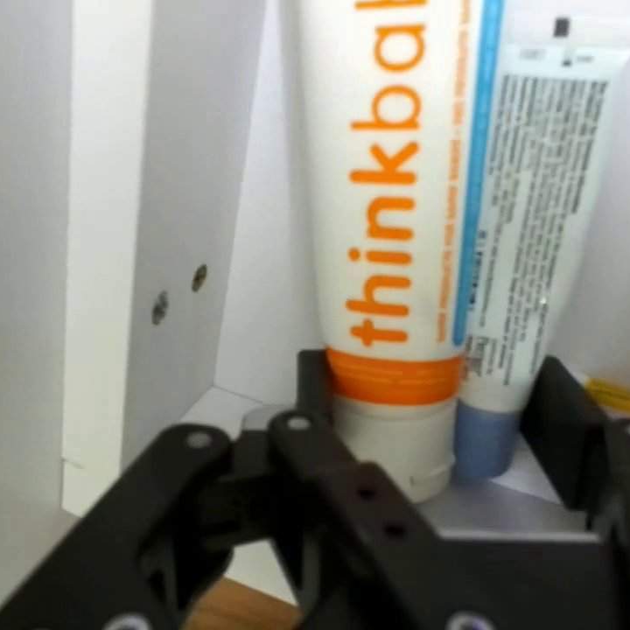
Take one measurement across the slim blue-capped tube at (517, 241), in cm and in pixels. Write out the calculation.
True size ≈ 2.3 cm
Edge pixels: (477, 235), (582, 251)
Apparent size = √((582 - 477)² + (251 - 235)²) = 106 px
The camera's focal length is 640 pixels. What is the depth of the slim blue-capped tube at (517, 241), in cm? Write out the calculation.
Distance = focal length · true size / apparent size = 640 · 2.3 / 106 = 13.9 cm
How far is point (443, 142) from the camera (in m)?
0.131
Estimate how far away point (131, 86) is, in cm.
11.8
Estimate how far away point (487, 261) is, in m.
0.150
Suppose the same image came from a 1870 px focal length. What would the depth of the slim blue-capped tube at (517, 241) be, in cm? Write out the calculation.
Distance = focal length · true size / apparent size = 1870 · 2.3 / 106 = 40.6 cm
